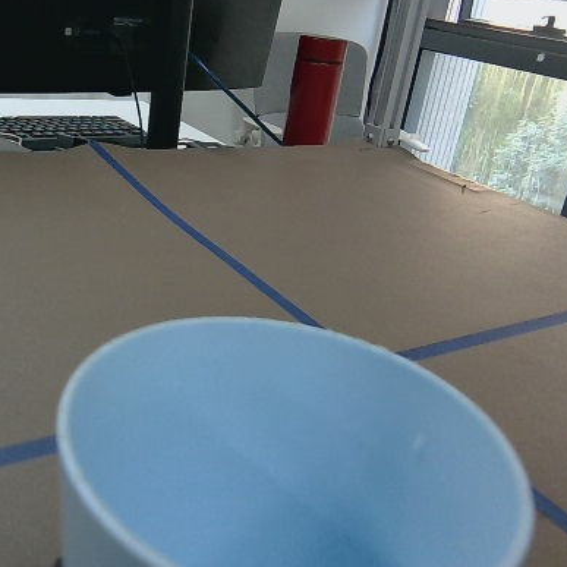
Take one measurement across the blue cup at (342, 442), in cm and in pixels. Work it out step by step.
Real size ≈ 9.6 cm
Endpoints: (59, 442), (507, 442)
Size in the image = 507 - 59 = 448 px
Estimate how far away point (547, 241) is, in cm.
59.4
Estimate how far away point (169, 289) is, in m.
0.421
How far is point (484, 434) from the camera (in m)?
0.152
